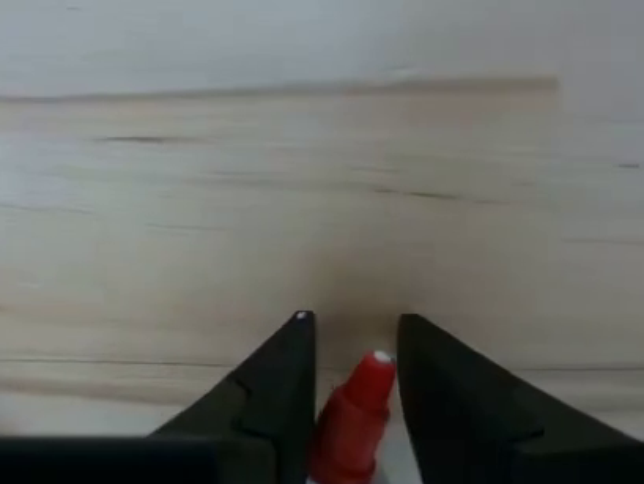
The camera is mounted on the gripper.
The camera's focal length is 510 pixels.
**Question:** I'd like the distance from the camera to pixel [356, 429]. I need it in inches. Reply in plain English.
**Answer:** Pixel [356, 429] is at a depth of 4.1 in.

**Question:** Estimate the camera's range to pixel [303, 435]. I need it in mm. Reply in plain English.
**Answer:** Pixel [303, 435] is at a depth of 83 mm.

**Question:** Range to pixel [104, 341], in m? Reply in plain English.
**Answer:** The camera sees pixel [104, 341] at a depth of 0.123 m.

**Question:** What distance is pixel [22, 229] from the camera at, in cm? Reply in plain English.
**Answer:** The camera sees pixel [22, 229] at a depth of 11.9 cm.

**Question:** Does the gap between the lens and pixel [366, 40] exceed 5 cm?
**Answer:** Yes

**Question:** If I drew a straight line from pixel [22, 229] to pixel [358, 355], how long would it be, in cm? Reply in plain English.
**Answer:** The straight-line distance between pixel [22, 229] and pixel [358, 355] is 8.3 cm.

